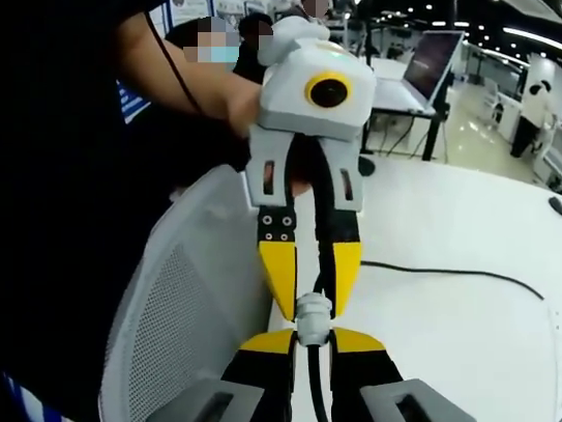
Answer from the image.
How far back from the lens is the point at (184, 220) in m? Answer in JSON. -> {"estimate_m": 0.257}
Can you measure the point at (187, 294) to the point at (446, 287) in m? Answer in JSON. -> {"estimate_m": 0.388}
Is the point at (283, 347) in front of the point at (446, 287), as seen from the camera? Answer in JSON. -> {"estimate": true}
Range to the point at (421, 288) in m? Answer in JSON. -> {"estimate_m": 0.275}
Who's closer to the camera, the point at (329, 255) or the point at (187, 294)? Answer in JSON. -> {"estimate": "point at (329, 255)"}
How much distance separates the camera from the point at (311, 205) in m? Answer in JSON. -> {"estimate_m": 0.434}
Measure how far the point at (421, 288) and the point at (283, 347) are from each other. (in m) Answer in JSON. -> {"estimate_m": 0.300}
